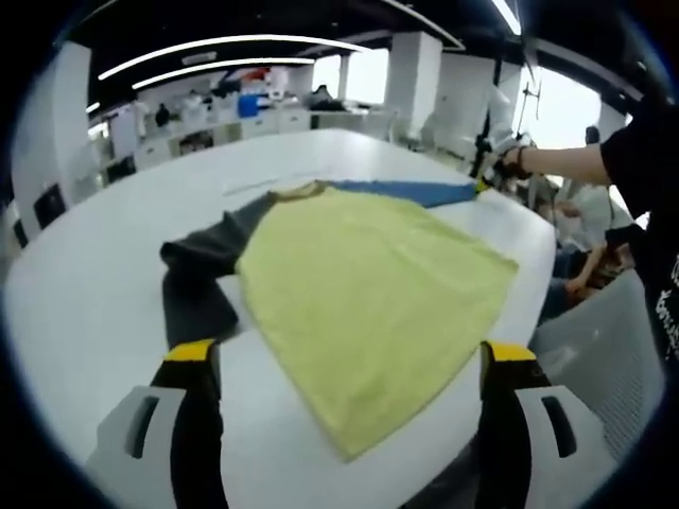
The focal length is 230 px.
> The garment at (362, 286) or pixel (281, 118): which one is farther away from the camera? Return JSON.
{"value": "pixel (281, 118)"}
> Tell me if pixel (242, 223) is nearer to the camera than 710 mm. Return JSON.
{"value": true}
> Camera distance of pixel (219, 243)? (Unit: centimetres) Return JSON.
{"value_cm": 27.4}
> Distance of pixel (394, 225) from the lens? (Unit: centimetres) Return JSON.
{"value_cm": 36.8}
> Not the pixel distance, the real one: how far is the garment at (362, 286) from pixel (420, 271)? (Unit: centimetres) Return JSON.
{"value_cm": 8.4}
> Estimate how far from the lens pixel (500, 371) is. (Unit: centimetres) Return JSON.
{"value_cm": 6.5}
